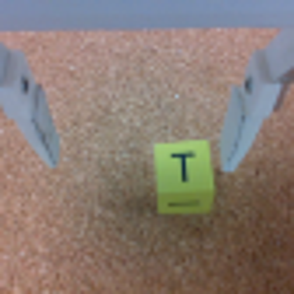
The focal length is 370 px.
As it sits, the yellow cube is 1.4 in tall.
